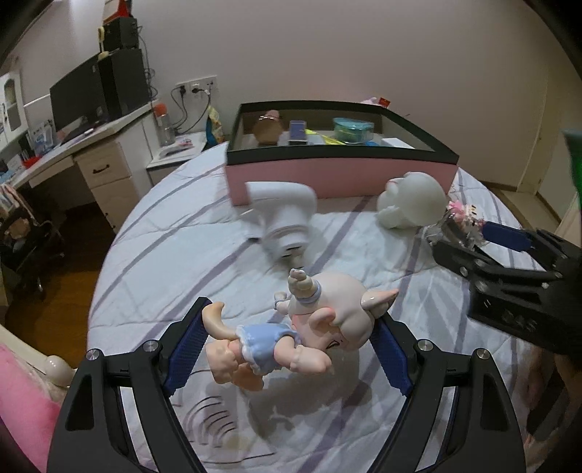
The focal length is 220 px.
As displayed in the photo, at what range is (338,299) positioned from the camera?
0.08 meters

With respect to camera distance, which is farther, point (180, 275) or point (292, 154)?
point (292, 154)

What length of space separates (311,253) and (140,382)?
0.484ft

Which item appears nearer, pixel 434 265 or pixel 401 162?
pixel 434 265

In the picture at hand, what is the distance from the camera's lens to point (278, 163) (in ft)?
0.64

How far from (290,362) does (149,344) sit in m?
0.05

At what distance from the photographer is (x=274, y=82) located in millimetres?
1051

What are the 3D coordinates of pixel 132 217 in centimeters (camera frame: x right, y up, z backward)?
(-17.6, 2.5, -21.5)

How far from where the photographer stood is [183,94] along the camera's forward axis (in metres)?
1.00

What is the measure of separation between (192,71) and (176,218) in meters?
1.25

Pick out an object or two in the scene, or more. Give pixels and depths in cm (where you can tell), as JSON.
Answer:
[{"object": "pig doll", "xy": [291, 335], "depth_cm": 8.1}, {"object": "pink box", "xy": [338, 178], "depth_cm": 21.5}, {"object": "monitor", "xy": [76, 98]}, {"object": "white plug adapter", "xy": [284, 218], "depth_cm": 15.5}]

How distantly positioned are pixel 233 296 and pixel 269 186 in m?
0.08

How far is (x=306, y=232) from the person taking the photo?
0.17 meters

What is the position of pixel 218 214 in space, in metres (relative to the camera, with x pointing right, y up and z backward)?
(-0.066, 0.024, -0.210)

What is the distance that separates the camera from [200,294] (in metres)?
0.15

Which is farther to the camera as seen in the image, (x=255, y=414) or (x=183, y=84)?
(x=183, y=84)

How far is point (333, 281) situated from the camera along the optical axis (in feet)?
0.29

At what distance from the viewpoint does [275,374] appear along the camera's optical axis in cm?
11.0
